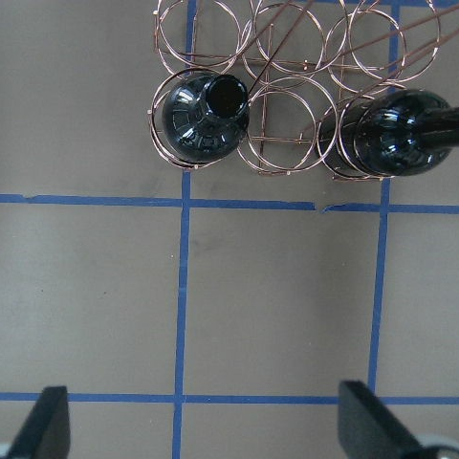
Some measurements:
How should I move, left or right, to get my gripper in line with the bottle seen at (207, 105)? Tell me briefly. Right, as far as I can tell.
Project the fingertip-to-bottle seen at (207, 105) vector onto the approach axis: how long is it? Tell me briefly. Looks like 113mm.
